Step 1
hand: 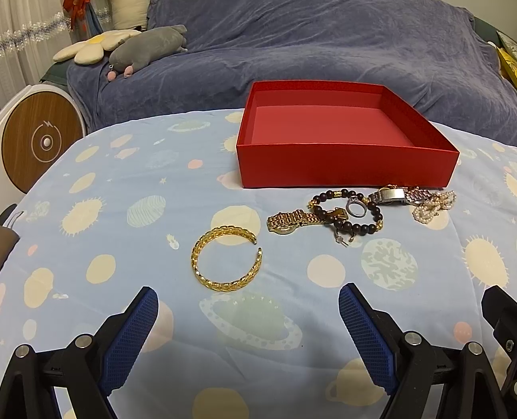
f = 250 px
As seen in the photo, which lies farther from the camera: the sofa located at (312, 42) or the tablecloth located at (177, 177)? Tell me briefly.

The sofa, I'd say.

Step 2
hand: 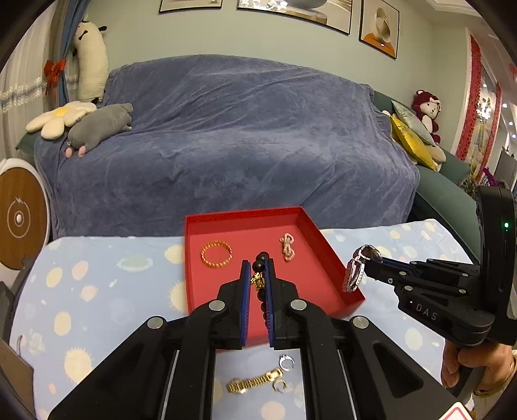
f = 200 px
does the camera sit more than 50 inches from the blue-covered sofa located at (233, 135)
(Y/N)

N

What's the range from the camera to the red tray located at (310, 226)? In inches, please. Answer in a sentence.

Its depth is about 15.4 inches.

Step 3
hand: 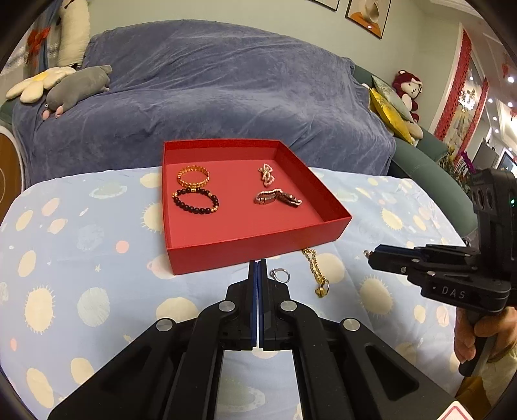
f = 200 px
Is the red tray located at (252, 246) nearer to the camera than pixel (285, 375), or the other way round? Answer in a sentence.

It's pixel (285, 375).

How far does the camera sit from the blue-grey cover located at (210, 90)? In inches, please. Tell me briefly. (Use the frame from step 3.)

Roughly 32.3 inches.

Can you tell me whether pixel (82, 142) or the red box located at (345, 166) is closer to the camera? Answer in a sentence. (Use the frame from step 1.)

The closer one is the red box located at (345, 166).

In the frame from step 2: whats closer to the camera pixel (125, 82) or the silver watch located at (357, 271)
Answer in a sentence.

It looks like the silver watch located at (357, 271) is nearer.

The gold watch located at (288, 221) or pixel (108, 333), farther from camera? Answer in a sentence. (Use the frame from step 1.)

I think the gold watch located at (288, 221).

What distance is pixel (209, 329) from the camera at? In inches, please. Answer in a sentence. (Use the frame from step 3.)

Its depth is about 2.4 inches.

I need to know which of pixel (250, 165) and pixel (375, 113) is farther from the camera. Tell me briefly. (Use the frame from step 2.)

Farther: pixel (375, 113)

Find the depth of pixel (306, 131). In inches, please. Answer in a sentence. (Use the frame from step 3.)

I'd estimate 33.8 inches.

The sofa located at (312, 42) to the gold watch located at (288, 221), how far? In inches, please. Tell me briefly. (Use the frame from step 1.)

Best guess: 42.7 inches.

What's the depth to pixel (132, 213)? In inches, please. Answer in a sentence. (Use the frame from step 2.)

I'd estimate 30.3 inches.

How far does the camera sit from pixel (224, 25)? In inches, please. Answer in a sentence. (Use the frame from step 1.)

I'd estimate 41.5 inches.

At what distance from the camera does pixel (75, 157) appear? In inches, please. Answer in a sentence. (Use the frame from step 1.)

That's 15.1 inches.

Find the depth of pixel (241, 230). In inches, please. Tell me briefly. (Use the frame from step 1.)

Depth: 8.5 inches.

